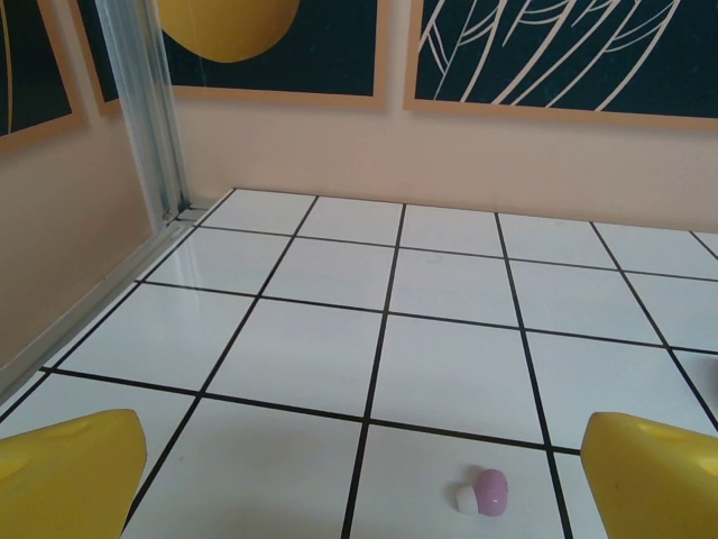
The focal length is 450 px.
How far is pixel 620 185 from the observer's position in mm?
456

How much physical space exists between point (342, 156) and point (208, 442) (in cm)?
33.8

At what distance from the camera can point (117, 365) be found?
0.28 metres

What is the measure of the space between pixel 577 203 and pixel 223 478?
17.02 inches

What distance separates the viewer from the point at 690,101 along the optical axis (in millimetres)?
407

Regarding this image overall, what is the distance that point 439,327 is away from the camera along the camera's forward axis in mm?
321

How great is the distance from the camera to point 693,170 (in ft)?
1.43

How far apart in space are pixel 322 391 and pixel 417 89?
1.037 ft

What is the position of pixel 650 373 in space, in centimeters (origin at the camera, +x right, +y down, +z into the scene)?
(19.1, 6.6, 28.6)

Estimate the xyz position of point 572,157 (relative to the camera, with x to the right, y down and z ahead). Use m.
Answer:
(0.220, -0.116, 0.449)

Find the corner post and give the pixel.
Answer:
(144,113)

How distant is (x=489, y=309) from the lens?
34.0 cm

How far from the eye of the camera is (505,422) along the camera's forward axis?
251 mm

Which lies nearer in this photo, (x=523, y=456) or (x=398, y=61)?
(x=523, y=456)

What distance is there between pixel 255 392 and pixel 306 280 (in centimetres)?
12.2

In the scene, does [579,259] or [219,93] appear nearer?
[579,259]

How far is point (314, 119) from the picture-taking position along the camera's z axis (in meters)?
0.47

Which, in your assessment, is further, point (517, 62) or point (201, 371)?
point (517, 62)
